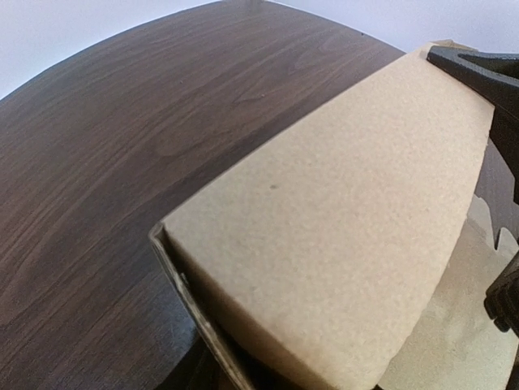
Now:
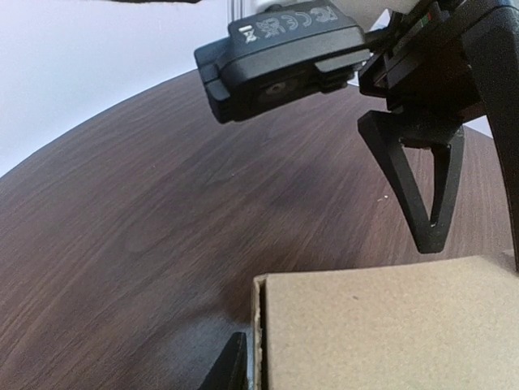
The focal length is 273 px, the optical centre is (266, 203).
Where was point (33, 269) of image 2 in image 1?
[49, 176]
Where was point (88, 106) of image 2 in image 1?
[106, 26]
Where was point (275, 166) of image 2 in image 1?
[303, 93]
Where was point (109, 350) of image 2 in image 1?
[137, 253]
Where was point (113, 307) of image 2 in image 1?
[142, 209]
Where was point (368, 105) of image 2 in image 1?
[386, 57]
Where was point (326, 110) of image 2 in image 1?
[347, 53]
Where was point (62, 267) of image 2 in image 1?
[83, 172]
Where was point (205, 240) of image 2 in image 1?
[240, 149]
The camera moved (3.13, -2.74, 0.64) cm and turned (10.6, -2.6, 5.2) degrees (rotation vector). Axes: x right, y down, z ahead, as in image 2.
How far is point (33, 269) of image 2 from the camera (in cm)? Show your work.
In image 1: (49, 176)
Lens distortion: too large to triangulate
Depth: about 15.4 cm
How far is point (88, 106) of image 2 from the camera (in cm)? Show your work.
In image 1: (106, 26)
Lens distortion: too large to triangulate
Depth: about 32.9 cm
